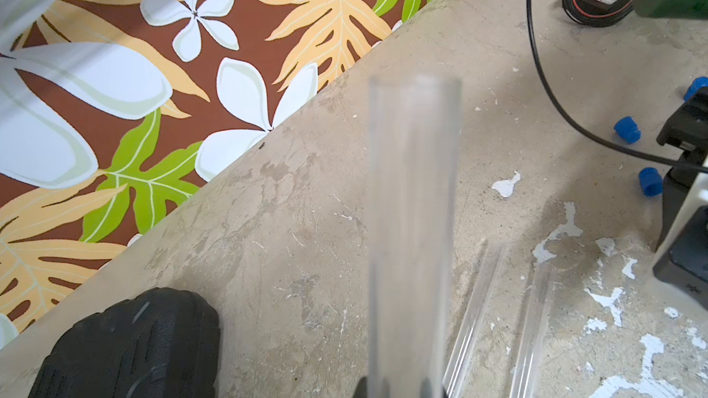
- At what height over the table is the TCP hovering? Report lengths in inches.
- roughly 7in
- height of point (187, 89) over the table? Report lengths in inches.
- roughly 4in
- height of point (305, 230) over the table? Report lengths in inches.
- roughly 0in
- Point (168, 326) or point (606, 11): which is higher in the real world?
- point (168, 326)
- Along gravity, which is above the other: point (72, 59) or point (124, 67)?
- point (72, 59)
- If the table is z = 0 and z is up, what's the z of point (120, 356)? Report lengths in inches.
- roughly 3in
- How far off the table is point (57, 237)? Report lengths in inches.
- roughly 2in
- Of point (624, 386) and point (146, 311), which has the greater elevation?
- point (146, 311)
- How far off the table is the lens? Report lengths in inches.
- roughly 11in
